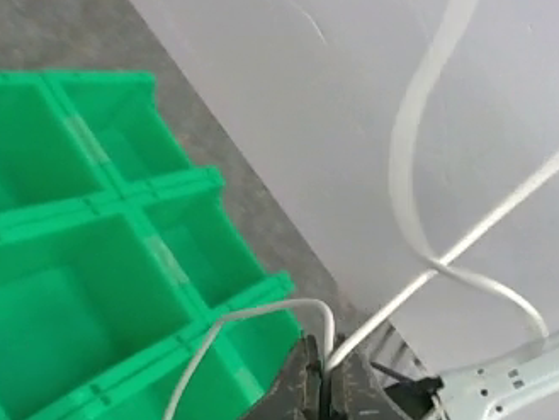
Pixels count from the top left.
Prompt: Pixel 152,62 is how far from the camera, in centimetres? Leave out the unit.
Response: 85.5

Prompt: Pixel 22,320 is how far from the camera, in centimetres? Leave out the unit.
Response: 49.4

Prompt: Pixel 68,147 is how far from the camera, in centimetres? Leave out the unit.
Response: 53.0

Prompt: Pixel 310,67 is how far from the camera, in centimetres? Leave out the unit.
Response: 86.3

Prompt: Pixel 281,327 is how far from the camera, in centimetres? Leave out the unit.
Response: 66.6

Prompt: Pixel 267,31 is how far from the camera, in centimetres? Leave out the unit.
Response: 87.6

